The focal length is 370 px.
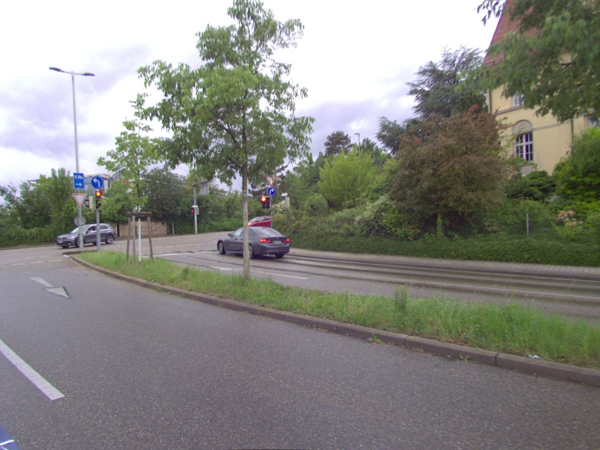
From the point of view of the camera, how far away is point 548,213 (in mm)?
15295

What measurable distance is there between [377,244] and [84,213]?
3513 cm

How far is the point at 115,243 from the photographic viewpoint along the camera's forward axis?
29.7 m

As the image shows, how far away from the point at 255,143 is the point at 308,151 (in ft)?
4.02

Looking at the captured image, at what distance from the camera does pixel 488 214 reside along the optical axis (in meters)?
16.1

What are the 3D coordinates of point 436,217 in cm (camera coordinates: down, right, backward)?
(-33, 631, -1797)

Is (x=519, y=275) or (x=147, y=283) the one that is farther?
(x=519, y=275)

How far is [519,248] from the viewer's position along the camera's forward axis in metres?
13.8

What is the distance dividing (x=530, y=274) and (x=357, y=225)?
812 cm

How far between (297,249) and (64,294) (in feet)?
44.4

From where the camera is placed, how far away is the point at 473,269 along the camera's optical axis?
504 inches

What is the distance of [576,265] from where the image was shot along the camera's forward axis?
1279cm

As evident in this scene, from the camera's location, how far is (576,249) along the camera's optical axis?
1287 cm

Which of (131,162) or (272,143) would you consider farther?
(131,162)

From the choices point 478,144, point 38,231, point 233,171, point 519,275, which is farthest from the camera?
point 38,231

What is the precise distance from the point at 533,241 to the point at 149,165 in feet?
43.4

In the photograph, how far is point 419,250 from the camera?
1609cm

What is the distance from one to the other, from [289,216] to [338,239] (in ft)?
26.2

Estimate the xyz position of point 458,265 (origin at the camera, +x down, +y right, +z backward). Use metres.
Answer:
(1.36, 5.47, -13.50)

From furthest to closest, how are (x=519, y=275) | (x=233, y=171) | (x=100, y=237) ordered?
(x=100, y=237) > (x=519, y=275) > (x=233, y=171)

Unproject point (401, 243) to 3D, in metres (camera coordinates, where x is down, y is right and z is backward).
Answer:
(0.77, 4.40, -16.77)

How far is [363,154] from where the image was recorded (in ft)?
85.6

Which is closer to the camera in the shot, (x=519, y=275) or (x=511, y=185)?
(x=519, y=275)
